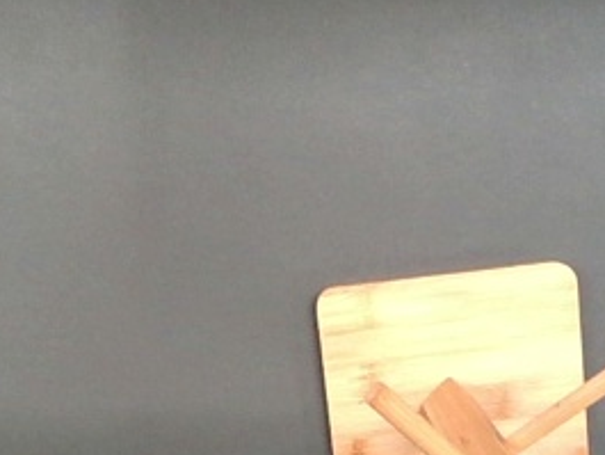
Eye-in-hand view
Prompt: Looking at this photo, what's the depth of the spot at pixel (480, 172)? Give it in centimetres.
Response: 56.1 cm

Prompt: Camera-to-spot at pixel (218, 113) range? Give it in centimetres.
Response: 55.8 cm

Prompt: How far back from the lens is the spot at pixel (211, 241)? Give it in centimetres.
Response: 56.1 cm

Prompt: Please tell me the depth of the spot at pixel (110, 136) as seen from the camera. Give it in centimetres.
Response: 55.8 cm

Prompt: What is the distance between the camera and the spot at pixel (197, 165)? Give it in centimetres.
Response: 55.9 cm

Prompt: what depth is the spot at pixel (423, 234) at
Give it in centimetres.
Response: 56.2 cm

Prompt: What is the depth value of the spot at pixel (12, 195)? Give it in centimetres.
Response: 55.9 cm

